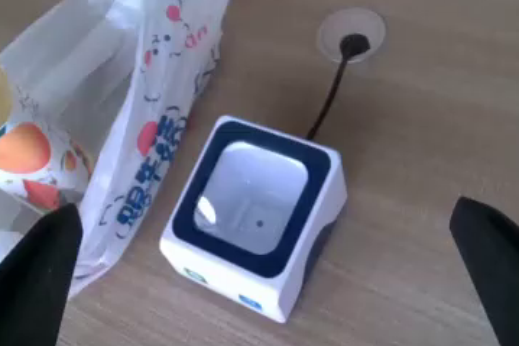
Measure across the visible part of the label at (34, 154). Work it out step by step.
Actual size ≈ 6.4 cm
Edges: (1, 189), (60, 129)
Size in the image = √((60 − 1)² + (189 − 129)²) = 84 px
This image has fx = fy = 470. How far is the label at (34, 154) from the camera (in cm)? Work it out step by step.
Distance from the camera = focal length × actual size ÷ size in the image = 470 × 6.4 ÷ 84 = 35.8 cm
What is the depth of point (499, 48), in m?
0.398
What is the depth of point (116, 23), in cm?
46.1
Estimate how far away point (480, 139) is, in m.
0.370
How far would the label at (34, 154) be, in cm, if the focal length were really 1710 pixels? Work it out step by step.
Distance from the camera = focal length × actual size ÷ size in the image = 1710 × 6.4 ÷ 84 = 130.3 cm
